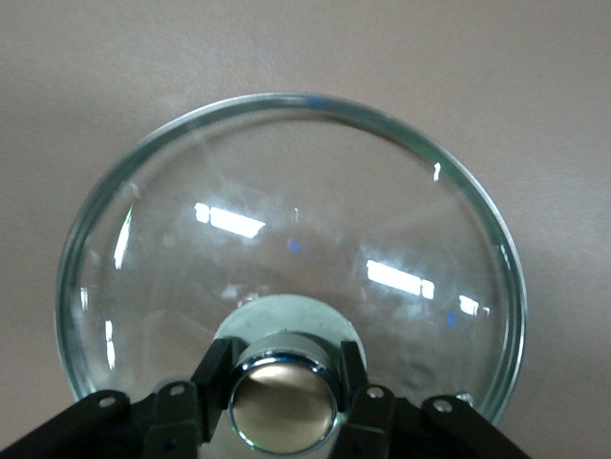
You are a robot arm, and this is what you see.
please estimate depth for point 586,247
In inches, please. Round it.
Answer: Depth: 8 inches.
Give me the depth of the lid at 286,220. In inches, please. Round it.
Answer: Roughly 7 inches.
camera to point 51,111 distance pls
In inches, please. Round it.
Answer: The depth is 8 inches.
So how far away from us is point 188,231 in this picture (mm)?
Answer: The camera is 189 millimetres from point 188,231.
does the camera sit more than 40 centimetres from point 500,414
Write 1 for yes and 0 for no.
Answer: 0
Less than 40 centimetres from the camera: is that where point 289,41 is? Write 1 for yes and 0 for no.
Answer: 1
